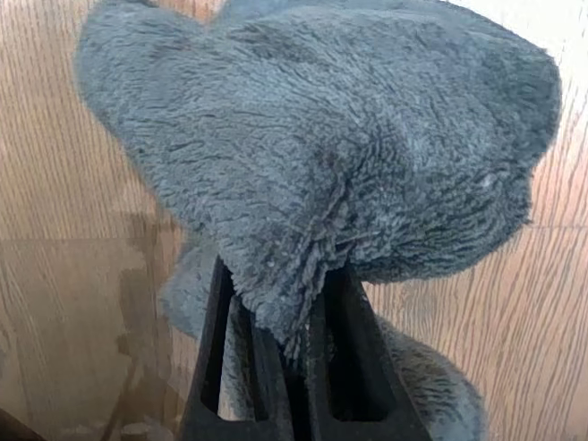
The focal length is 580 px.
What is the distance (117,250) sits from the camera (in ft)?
1.581

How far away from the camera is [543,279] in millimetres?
488

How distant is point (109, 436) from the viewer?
534 mm

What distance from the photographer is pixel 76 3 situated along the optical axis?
424mm

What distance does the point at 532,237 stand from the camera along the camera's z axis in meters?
0.477

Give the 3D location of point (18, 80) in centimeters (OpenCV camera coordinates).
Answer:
(-21.5, -11.0, 43.9)

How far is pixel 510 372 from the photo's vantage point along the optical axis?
0.515m

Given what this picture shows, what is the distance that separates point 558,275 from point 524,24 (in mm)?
197

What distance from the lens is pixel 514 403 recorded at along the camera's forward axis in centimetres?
52.6

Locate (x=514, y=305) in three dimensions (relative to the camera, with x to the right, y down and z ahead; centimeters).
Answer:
(18.1, 7.1, 49.4)

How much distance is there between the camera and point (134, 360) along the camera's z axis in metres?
0.512

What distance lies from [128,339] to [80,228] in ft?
0.361

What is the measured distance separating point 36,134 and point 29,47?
0.216 ft

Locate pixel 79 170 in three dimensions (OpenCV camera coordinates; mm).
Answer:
(-175, -41, 461)

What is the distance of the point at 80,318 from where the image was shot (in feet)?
1.639
